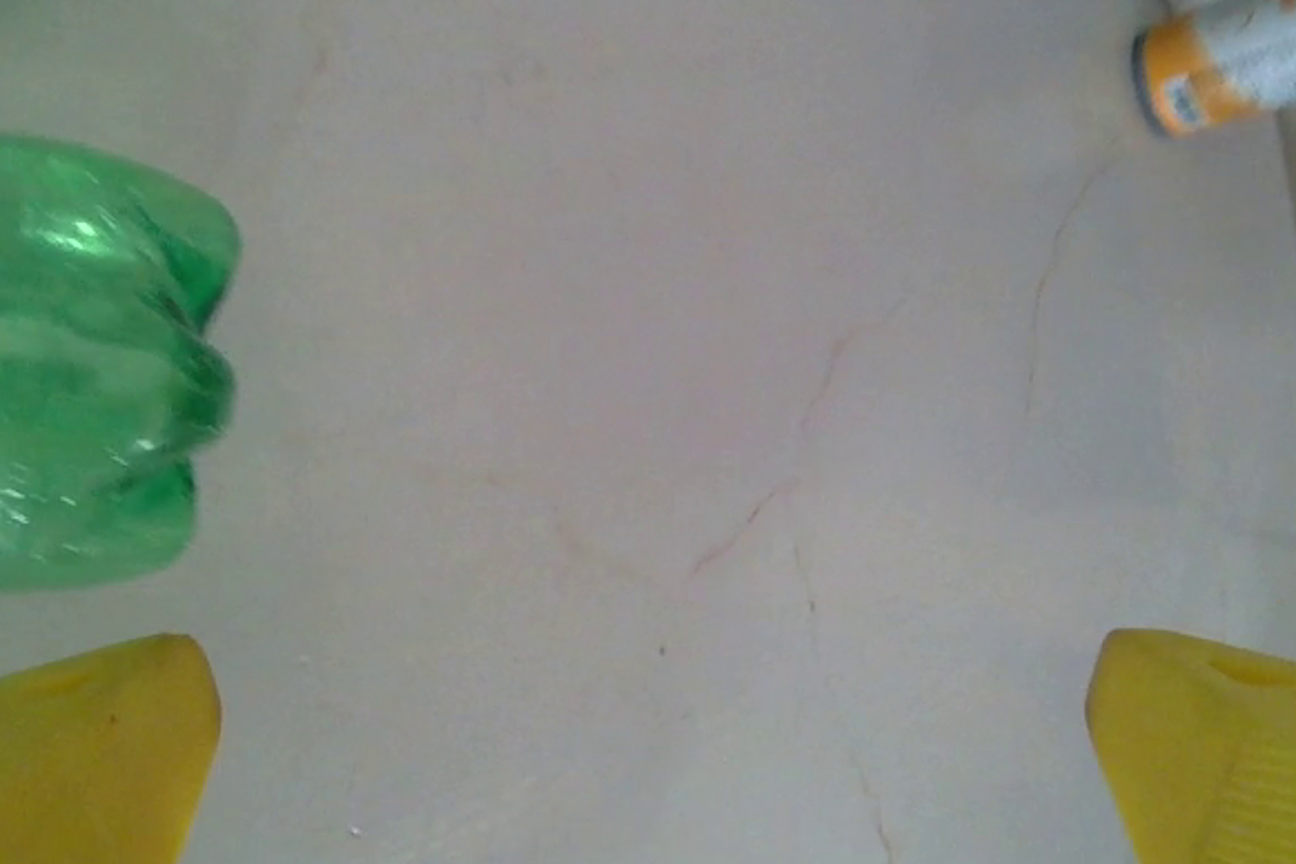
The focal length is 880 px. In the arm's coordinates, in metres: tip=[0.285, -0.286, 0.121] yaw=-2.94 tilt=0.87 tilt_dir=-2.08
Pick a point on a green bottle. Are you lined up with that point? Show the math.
Green bottle: at (79, 266)
Going straight down, the gripper lands at: (340, 600)
Error right in the image ≈ -0.053 m
Error up in the image ≈ 0.047 m
Image right, in the arm's axes = (cos(yaw), sin(yaw)) = (cos(-2.94), sin(-2.94)) = (-0.980, -0.200)
Image up, in the arm's axes = (-sin(yaw), cos(yaw)) = (0.200, -0.980)
Move = error right × image right + error up × image up = -0.053 × (-0.980, -0.200) + 0.047 × (0.200, -0.980) = (0.061, -0.035) m
Target = tip + move = (0.285, -0.286) + (0.061, -0.035) = (0.346, -0.321) m
Length of the move = √(0.061² + (-0.035)²) = 0.070 m
Lined up (within 0.02 m)? 0.070 ≥ 0.02, so no
